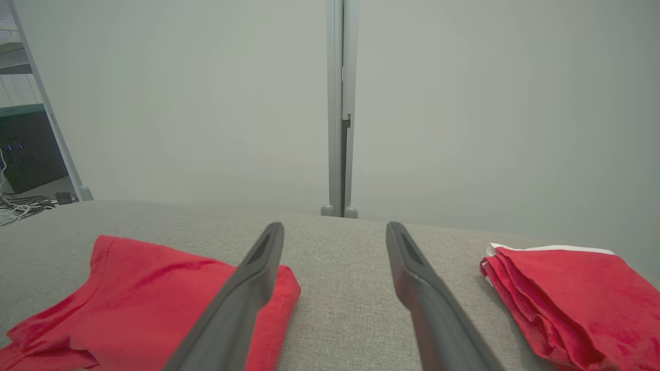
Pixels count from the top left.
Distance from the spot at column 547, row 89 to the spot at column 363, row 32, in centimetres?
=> Roughly 42.0 centimetres in a straight line.
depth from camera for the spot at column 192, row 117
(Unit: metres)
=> Looks like 0.742 metres.
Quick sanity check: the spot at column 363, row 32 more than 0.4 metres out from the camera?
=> Yes.
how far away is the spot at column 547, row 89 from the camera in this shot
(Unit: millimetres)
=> Roughly 533 millimetres.
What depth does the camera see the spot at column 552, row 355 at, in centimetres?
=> About 17.2 centimetres from the camera.
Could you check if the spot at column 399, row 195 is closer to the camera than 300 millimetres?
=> No.
